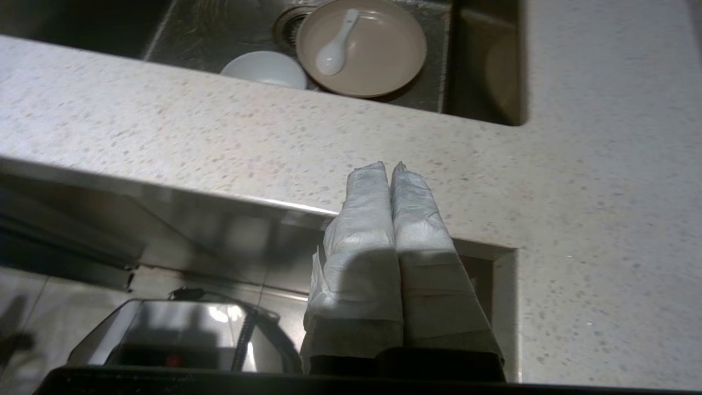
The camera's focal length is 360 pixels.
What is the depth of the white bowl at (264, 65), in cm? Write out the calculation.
Physical span ≈ 11.0 cm
Edges: (232, 60), (304, 73)
Apparent span = √((304 − 232)² + (73 − 60)²) = 73 px
Depth = focal length × physical span ÷ apparent span = 360 × 11.0 ÷ 73 = 54.2 cm
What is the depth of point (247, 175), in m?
0.26
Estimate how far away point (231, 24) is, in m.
0.62
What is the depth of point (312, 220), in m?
0.27
